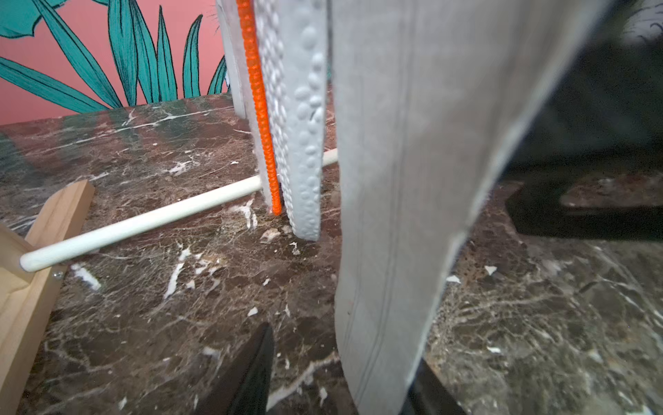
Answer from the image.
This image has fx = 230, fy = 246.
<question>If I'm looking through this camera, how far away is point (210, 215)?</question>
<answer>~0.21 m</answer>
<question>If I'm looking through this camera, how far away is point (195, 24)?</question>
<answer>~0.42 m</answer>
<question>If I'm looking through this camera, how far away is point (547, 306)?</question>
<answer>~0.14 m</answer>
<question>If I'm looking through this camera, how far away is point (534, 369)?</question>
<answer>~0.12 m</answer>
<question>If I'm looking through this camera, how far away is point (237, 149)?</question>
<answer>~0.29 m</answer>
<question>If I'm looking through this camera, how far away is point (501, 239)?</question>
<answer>~0.18 m</answer>
